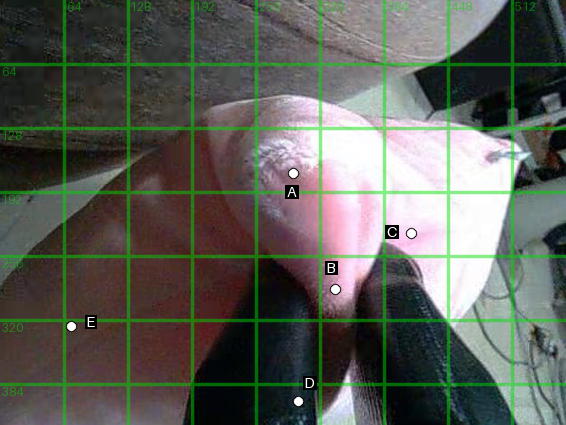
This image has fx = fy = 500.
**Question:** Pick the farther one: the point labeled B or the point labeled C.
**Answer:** The point labeled C

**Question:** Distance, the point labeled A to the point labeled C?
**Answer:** 5.9cm

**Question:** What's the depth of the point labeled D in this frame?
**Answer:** 6.1cm

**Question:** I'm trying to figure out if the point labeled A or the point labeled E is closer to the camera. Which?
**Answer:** The point labeled A

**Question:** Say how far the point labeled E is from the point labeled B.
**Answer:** 10.2cm

